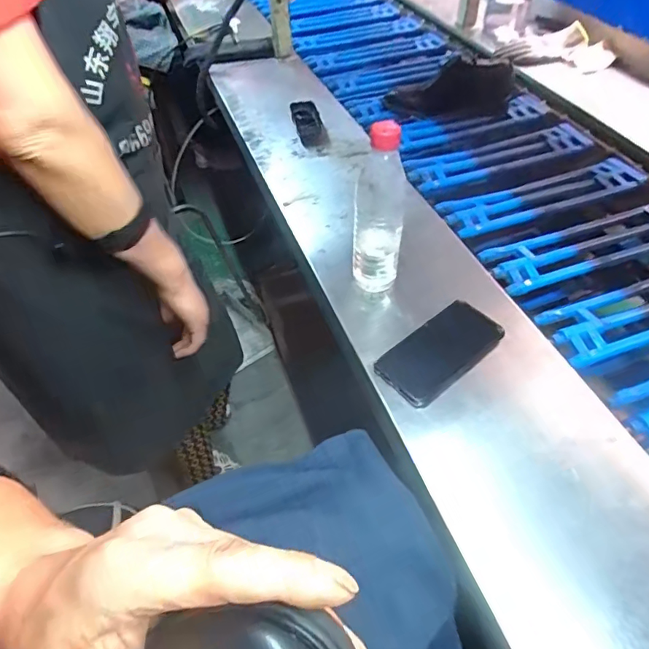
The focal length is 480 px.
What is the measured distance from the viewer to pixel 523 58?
121.0 centimetres

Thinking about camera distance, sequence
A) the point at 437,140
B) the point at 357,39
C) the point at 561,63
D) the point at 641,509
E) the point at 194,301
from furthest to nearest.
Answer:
the point at 357,39, the point at 561,63, the point at 437,140, the point at 194,301, the point at 641,509

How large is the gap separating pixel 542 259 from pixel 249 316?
1146 millimetres

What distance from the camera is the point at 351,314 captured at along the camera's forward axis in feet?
2.222

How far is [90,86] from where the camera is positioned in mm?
510

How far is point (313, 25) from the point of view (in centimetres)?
157.4

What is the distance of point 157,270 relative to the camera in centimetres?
59.4

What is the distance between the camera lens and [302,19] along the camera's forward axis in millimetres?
1578

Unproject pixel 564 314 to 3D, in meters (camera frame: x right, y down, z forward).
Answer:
(0.351, -0.014, 0.706)

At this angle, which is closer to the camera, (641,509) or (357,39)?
(641,509)

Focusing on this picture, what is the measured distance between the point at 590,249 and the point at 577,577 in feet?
1.805

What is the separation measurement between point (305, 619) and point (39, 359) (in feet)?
2.013

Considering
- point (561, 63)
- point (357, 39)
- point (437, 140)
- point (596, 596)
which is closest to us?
point (596, 596)

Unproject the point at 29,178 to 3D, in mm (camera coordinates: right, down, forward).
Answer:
(-277, -137, 454)

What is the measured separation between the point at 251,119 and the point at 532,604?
1.005 m

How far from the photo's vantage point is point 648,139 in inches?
47.42

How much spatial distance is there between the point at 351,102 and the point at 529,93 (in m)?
0.436

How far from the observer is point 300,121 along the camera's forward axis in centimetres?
101.0

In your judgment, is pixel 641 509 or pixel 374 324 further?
pixel 374 324

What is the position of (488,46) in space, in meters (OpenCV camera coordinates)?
(0.448, -0.757, 1.316)

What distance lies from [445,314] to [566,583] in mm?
323

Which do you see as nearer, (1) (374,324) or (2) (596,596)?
(2) (596,596)

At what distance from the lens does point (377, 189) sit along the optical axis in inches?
22.10
